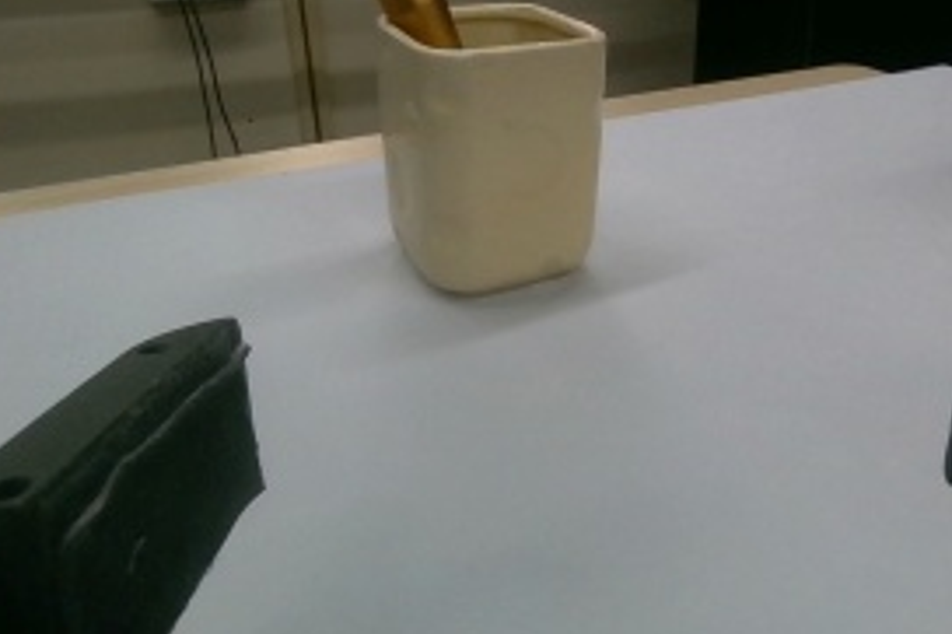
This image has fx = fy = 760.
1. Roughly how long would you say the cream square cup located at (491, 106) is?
13.4 centimetres
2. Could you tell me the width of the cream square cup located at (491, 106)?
9.3 centimetres
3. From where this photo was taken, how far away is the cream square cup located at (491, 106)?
29.3 centimetres
